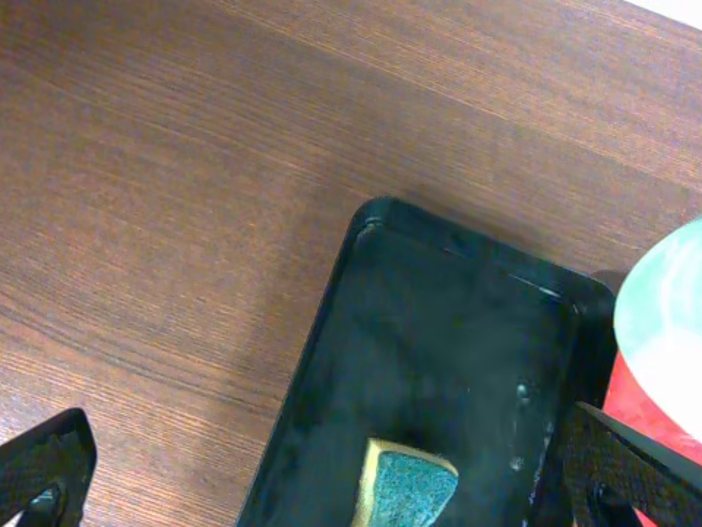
**Question:** Determine how far the end effector tips are from the black tray @ (461, 344). In centimetres, please. A rough figure will do. Use a full sentence.
**Answer:** Distance from the claw tips to the black tray @ (461, 344) is estimated at 25 cm.

**Question:** Horizontal and vertical move so the jaws point at the sponge @ (408, 482)? In centimetres, please. A rough figure will do. Use a full sentence.
**Answer:** Before approaching the sponge @ (408, 482), the arm must first move 5 cm to the right and 17 cm down.

